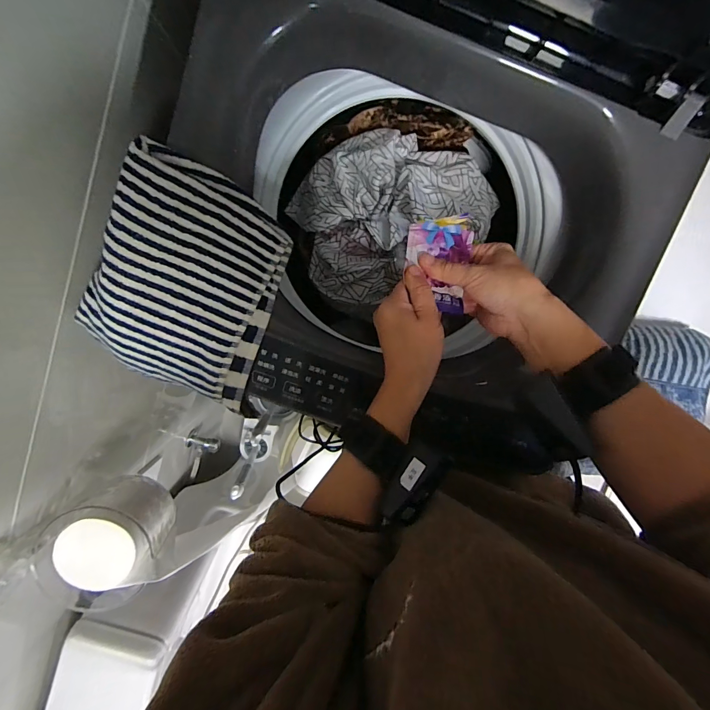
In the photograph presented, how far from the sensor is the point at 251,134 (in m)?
0.379

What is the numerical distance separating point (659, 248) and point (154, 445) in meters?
0.811

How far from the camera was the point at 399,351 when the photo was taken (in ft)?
1.067

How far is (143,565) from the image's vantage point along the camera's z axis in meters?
0.433

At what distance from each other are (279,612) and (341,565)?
5.5 cm

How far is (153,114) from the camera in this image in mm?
396

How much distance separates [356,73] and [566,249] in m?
0.315

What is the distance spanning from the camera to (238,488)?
868mm

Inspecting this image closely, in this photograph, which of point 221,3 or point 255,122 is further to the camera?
point 255,122

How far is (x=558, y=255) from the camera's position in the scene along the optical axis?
0.449 m

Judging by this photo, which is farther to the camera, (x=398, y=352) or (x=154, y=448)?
(x=154, y=448)

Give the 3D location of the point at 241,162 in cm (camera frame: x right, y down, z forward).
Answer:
(-11.7, -19.8, 38.1)

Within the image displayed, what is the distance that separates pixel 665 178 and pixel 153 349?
0.517 m

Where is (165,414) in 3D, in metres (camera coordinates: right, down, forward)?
(-0.549, 0.173, 1.071)

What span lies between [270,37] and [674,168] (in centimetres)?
39.8

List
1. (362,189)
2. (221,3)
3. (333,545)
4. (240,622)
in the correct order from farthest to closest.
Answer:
(362,189) → (221,3) → (333,545) → (240,622)

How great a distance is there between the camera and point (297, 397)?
15.10 inches

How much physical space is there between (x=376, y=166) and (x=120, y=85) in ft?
0.952

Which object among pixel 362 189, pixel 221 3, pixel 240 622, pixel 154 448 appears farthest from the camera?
pixel 154 448

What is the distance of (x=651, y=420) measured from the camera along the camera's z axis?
0.873 ft

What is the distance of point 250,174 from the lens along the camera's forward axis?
0.397m

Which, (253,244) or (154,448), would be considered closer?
(253,244)

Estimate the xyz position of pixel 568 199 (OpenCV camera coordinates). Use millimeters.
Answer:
(251, -183, 433)
